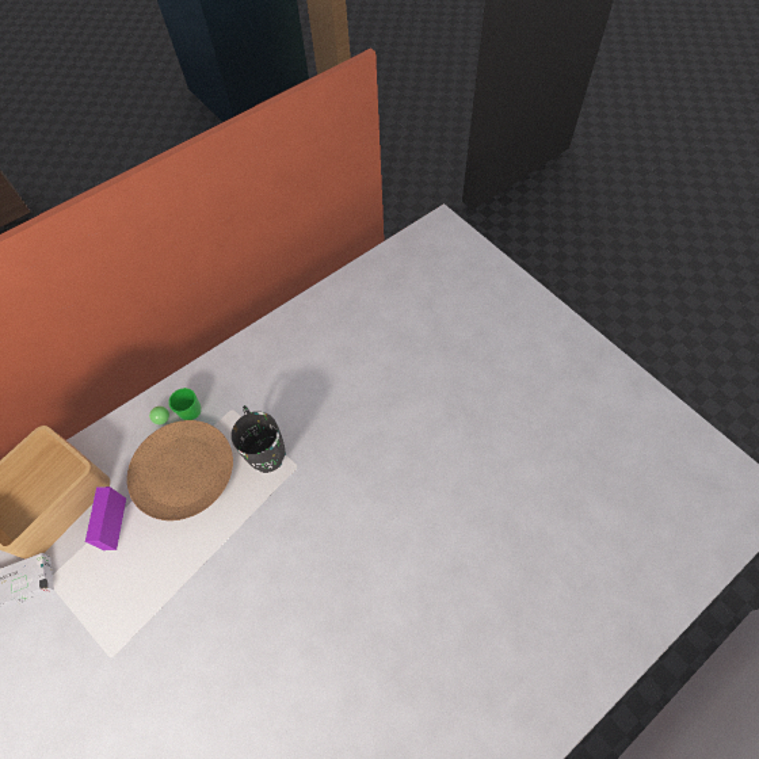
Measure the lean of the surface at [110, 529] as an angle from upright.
Approx. 0 degrees.
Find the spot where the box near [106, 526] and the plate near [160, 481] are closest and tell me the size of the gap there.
Approx. 1.2 cm.
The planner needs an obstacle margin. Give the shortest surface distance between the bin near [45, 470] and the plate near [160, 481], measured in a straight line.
Approx. 4.1 cm.
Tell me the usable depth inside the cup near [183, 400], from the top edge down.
Approx. 4.4 cm.
